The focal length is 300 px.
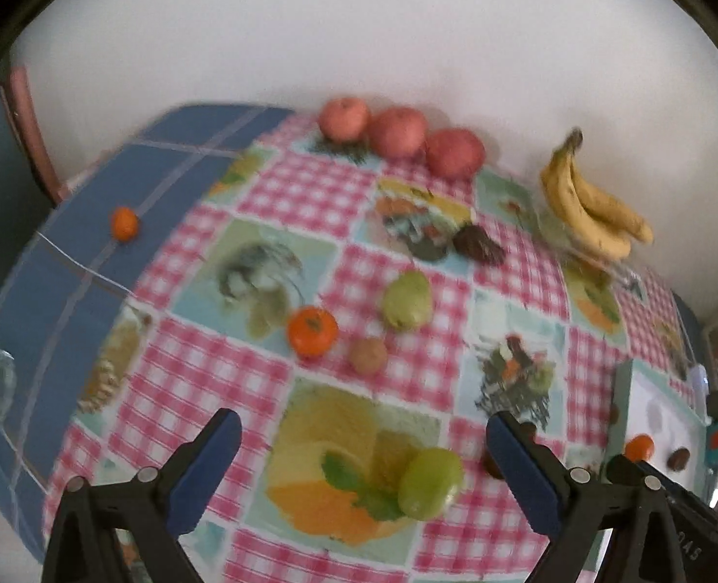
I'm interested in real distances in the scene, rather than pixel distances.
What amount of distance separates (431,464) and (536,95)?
0.46m

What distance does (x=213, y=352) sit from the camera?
204 millimetres

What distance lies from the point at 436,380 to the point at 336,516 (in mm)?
125

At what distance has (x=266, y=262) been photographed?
0.25 m

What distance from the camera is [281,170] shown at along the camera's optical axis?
1.058ft

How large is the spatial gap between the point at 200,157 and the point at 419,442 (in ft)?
1.35

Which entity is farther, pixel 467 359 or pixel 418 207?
pixel 418 207

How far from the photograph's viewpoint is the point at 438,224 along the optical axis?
0.30m

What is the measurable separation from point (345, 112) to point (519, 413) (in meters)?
0.39

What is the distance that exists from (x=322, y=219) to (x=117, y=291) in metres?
0.21

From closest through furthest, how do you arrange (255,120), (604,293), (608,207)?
(608,207)
(604,293)
(255,120)

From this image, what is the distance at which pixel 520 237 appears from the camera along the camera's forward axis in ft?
1.07

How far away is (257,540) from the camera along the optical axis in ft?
0.45

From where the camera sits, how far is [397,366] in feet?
0.72

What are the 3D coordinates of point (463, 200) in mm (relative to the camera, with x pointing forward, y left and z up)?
(346, -129, 115)

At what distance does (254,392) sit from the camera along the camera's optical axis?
19.4cm

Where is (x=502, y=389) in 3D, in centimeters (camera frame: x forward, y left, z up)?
(22.0, -12.0, -7.9)

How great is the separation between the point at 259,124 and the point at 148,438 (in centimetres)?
43.2

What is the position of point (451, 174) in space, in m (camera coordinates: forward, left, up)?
(0.351, -0.117, 0.151)

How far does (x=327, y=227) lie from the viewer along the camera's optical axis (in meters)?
0.28

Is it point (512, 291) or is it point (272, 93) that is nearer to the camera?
point (512, 291)

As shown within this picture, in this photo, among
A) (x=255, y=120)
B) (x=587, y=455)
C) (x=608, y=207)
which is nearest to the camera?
(x=587, y=455)
